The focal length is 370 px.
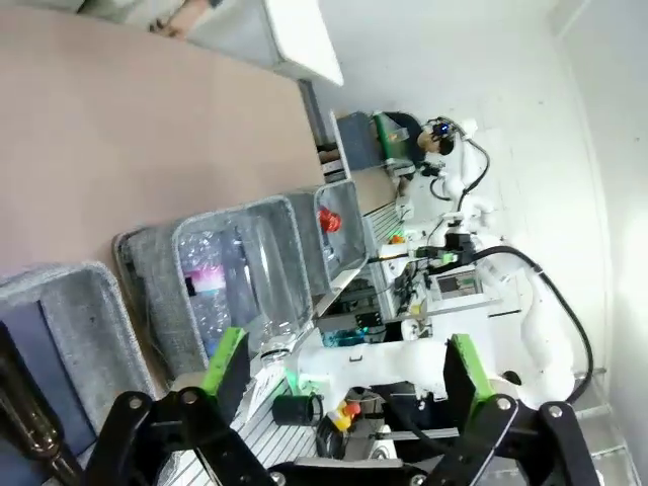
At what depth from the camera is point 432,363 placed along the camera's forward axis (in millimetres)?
776

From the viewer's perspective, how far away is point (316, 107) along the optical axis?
125.25 inches

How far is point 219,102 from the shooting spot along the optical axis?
2.094 feet

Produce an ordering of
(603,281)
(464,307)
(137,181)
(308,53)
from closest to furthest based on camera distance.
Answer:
(137,181), (308,53), (464,307), (603,281)

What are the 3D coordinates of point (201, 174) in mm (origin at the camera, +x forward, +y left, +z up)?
(566, 197, 120)

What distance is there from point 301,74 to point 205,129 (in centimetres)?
75.6

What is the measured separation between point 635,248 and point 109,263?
132.31 inches

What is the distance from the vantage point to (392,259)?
2093 millimetres

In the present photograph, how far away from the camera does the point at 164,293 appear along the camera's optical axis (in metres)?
0.361

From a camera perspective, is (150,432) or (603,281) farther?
(603,281)

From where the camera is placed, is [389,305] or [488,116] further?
[488,116]

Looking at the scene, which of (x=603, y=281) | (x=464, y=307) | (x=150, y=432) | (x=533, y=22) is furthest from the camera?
(x=603, y=281)

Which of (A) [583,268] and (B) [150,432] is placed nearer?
(B) [150,432]

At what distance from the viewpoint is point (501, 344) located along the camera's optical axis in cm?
328.6

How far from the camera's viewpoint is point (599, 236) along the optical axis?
9.059 feet

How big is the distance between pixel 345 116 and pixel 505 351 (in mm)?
2882

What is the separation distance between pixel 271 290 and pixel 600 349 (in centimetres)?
393.0

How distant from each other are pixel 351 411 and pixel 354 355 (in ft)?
0.806

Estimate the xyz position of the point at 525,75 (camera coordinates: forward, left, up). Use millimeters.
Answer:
(2650, -1784, 1527)

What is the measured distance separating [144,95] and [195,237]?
8.99 inches

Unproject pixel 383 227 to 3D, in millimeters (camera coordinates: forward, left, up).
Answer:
(2268, -370, 132)

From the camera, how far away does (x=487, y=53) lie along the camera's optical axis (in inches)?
106.47

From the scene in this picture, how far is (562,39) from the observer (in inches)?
95.52
